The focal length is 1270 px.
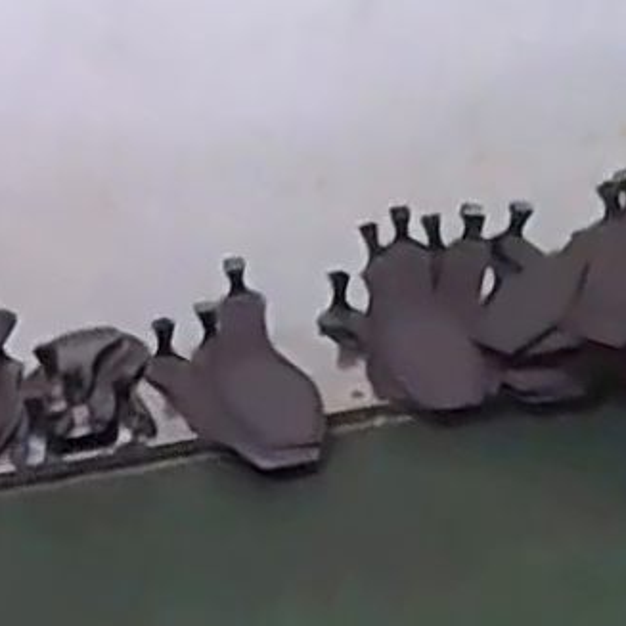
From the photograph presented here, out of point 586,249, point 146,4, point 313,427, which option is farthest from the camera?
point 146,4

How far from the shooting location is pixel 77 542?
3.173 ft

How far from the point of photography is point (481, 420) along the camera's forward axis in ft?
3.569

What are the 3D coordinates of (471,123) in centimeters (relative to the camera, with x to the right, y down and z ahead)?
(25.2, -30.0, 199.2)

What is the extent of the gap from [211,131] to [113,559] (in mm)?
1140

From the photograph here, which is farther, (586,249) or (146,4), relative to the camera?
(146,4)

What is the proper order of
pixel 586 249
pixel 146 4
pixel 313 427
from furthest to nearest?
1. pixel 146 4
2. pixel 586 249
3. pixel 313 427

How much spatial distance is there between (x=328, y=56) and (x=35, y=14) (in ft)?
1.492

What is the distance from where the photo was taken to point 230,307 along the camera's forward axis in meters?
1.171

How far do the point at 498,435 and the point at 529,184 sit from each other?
3.348 ft

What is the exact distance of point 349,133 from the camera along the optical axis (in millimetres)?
2004

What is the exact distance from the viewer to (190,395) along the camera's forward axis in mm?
1143

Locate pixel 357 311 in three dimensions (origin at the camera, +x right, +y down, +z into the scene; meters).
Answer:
(0.042, -0.003, 1.212)

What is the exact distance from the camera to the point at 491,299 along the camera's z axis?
1144mm

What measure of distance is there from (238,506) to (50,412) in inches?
7.83

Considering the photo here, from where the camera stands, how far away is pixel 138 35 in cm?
189.8

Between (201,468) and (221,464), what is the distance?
1.5 centimetres

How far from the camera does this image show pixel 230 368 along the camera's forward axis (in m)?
1.125

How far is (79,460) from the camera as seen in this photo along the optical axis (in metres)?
1.052

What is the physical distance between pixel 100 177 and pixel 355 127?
408 mm

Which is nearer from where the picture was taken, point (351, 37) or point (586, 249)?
point (586, 249)

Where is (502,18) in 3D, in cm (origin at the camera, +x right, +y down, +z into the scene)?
(29.9, -46.4, 196.7)
